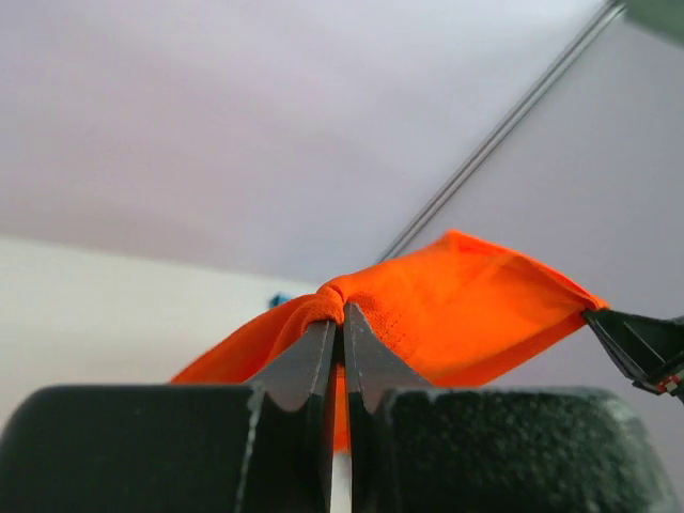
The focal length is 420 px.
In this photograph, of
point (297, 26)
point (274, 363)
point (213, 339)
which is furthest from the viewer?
point (213, 339)

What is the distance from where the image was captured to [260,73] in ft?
2.135

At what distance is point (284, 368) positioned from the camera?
87 mm

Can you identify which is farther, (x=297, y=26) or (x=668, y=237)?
(x=668, y=237)

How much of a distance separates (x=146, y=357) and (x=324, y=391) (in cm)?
73.9

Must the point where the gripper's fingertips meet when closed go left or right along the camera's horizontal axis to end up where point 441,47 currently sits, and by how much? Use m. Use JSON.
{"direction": "right", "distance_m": 0.191}

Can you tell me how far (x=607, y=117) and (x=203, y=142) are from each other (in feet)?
2.569

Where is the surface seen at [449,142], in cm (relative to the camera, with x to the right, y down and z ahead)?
(25.4, -28.3, 93.7)

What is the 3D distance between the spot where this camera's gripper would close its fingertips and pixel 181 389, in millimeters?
116

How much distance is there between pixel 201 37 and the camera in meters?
0.581

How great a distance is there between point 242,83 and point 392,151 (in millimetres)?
360

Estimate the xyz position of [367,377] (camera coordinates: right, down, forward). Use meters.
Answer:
(0.006, 0.021, 0.081)

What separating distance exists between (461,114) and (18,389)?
91.5 centimetres

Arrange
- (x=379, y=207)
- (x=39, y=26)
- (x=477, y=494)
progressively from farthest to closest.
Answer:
(x=379, y=207), (x=39, y=26), (x=477, y=494)

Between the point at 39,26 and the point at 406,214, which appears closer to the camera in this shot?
the point at 39,26

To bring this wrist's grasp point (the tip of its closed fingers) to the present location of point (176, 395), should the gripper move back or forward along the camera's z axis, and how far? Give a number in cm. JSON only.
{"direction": "back", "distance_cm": 11.6}

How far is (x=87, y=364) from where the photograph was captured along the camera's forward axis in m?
0.653

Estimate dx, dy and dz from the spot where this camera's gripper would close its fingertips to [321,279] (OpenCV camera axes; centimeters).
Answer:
(-4.3, 1.6, 101.2)

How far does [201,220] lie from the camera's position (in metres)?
0.837

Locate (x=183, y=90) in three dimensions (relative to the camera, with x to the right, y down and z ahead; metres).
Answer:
(-0.231, -0.268, 0.627)

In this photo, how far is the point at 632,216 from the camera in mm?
775

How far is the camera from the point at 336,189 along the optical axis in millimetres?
916

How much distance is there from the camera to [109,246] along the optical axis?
2.619 ft

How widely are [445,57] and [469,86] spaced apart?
10.4cm

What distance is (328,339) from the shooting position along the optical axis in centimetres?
10.6

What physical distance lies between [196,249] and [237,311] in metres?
0.163

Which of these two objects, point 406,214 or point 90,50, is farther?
point 406,214
